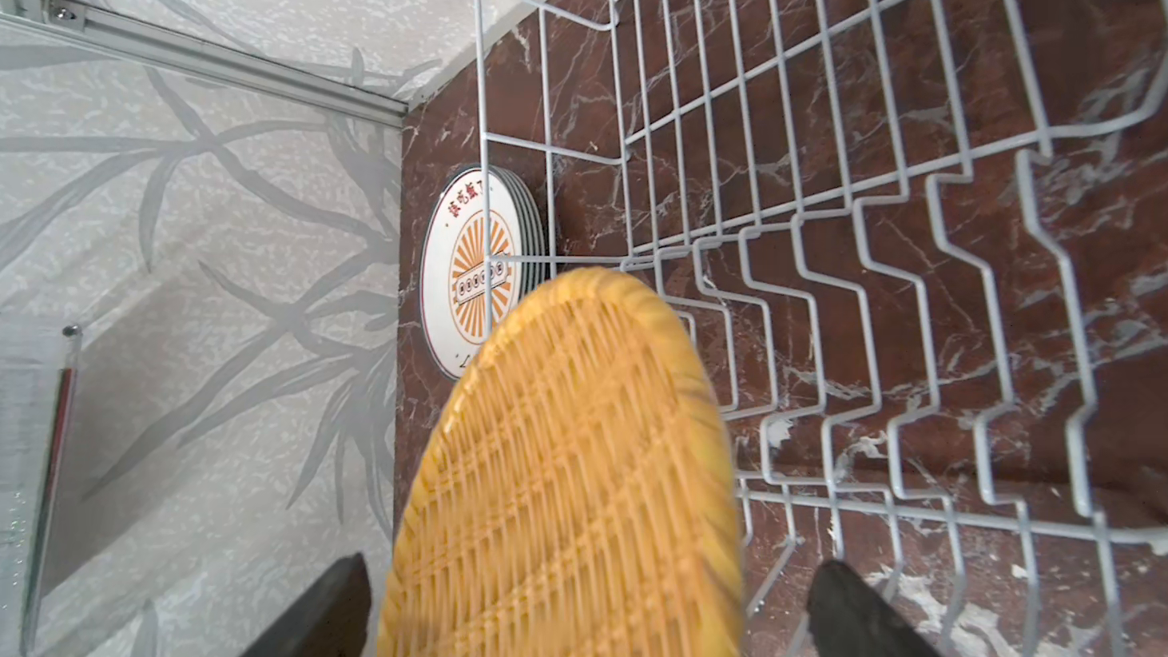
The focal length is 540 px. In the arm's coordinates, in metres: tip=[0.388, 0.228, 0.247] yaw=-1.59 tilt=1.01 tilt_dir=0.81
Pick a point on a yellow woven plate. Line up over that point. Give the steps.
Yellow woven plate: pixel (561, 605)
Going straight down, the gripper lands at: (671, 554)
Error right in the image ≈ -0.042 m
Error up in the image ≈ -0.023 m
Image right, in the arm's axes = (cos(yaw), sin(yaw)) = (cos(-1.59), sin(-1.59)) = (-0.019, -1.000)
Image up, in the arm's axes = (-sin(yaw), cos(yaw)) = (1.000, -0.019)
Move = error right * image right + error up * image up = -0.042 * (-0.019, -1.000) + (-0.023) * (1.000, -0.019) = (-0.022, 0.042) m
Goal = tip + move = (0.388, 0.228) + (-0.022, 0.042) = (0.366, 0.270) m
Length of the move = sqrt((-0.022)^2 + 0.042^2) = 0.047 m
Lined up already (within 0.02 m)? 0.047 >= 0.02, so no
